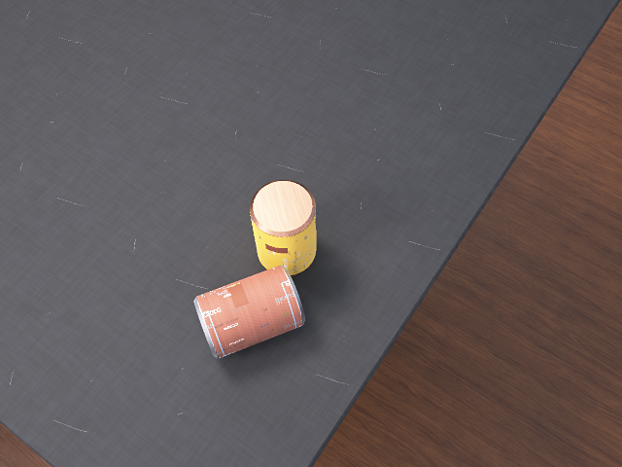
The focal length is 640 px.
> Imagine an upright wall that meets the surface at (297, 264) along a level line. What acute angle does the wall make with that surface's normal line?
90°
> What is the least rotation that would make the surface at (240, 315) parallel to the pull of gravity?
66°
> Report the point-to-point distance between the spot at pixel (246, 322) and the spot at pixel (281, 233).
4.1 in
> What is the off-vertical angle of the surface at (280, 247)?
0°
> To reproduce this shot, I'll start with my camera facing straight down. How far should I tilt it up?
28°
